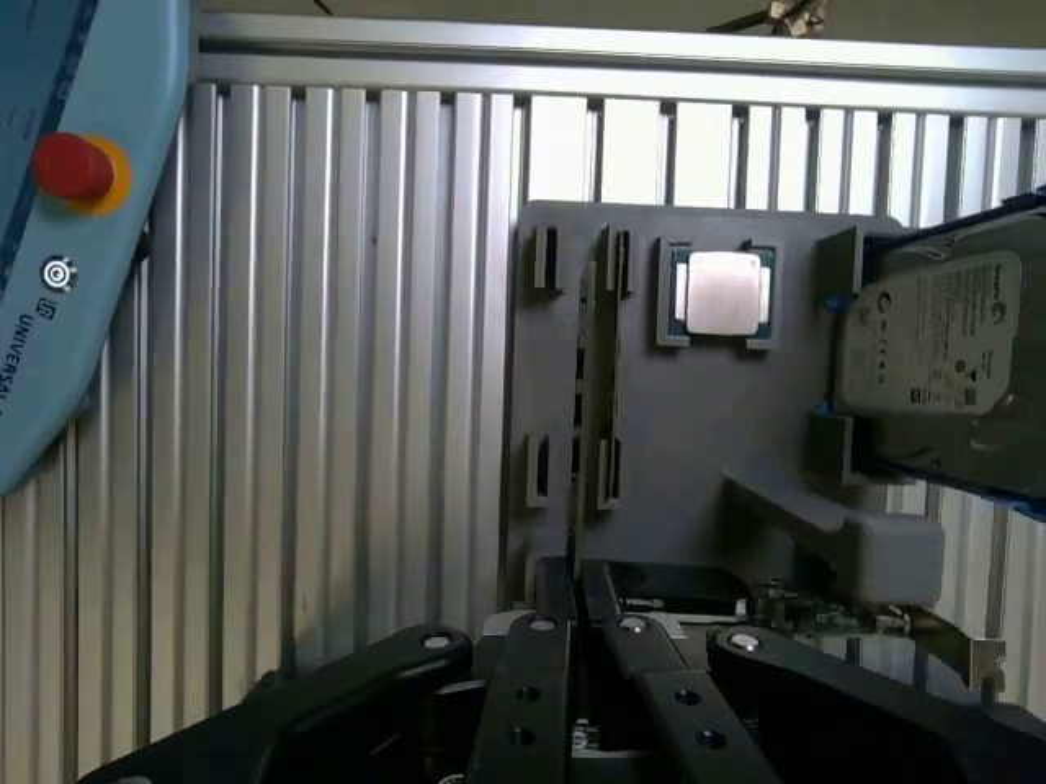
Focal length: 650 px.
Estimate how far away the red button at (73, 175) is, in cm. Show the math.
True span ~ 2.8 cm
Opposite edges: (73, 134), (73, 200)
Span in pixels = 200 - 134 = 66 px
Depth = focal length * true span / span in pixels = 650 * 2.8 / 66 = 27.6 cm
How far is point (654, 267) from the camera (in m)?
0.34
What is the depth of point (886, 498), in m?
0.35
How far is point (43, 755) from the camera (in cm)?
35.3
